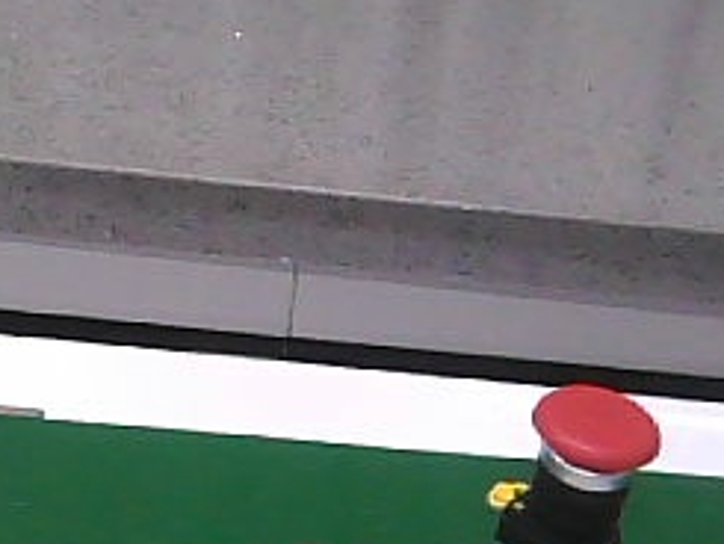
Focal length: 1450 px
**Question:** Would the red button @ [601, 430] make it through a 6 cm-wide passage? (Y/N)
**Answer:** Y

